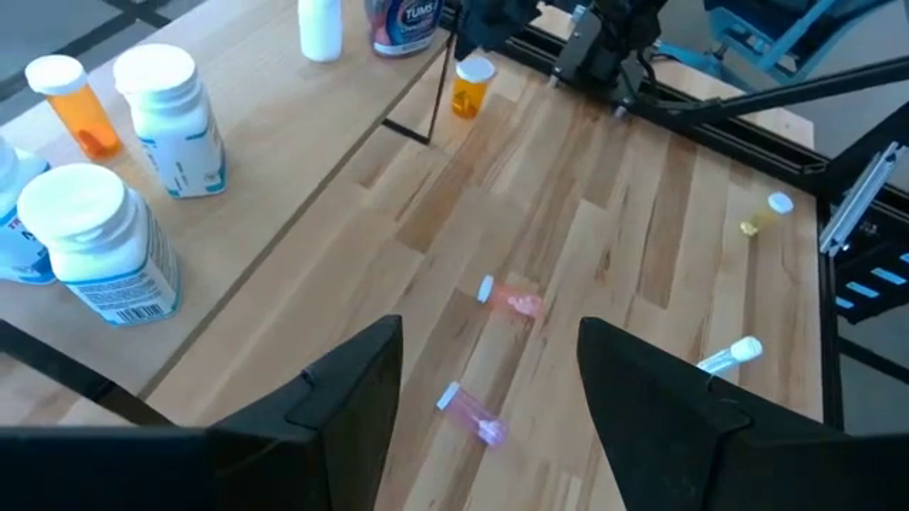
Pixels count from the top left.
[INFO] which closer to hand, the small orange vial at x=54, y=71 or the small white bottle at x=87, y=215: small white bottle
[INFO] the white-capped bottle at x=23, y=253 L/R: left
